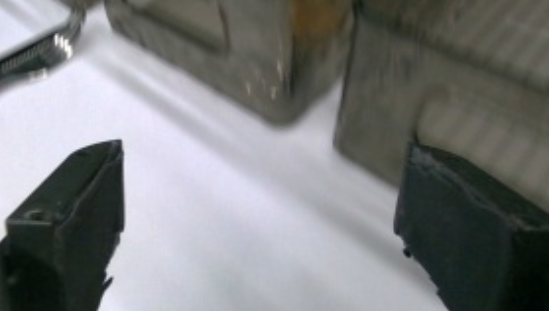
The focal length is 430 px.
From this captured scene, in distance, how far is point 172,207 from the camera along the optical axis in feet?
0.617

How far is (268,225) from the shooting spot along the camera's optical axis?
183mm

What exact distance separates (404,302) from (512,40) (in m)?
0.168

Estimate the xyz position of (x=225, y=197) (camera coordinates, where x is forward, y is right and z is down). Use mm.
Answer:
(191, -22, 19)

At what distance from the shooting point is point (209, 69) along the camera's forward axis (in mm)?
219

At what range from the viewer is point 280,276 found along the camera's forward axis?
16.9 cm

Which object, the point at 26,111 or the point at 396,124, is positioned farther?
the point at 26,111

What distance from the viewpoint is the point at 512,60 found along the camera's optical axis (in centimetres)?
24.1

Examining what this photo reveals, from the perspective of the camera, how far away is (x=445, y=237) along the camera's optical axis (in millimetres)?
89

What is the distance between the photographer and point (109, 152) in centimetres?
8.8

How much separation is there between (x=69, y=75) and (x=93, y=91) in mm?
24

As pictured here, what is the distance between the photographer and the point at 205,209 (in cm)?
18.7

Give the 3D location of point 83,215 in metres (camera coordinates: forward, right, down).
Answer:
(0.071, -0.033, 0.011)

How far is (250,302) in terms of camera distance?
0.163m

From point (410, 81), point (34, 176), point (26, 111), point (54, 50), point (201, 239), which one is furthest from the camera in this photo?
point (54, 50)

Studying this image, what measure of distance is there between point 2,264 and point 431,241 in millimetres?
80

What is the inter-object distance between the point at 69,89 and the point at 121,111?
41mm

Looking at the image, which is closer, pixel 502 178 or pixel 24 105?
pixel 502 178

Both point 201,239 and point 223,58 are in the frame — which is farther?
point 223,58

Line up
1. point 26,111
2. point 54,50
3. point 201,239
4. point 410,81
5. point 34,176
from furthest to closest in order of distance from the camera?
point 54,50
point 26,111
point 34,176
point 201,239
point 410,81

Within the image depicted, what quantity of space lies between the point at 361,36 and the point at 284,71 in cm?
4.6

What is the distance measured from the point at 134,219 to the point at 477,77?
0.141 metres

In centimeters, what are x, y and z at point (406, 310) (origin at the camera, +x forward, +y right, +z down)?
(16.2, 4.6, 5.5)
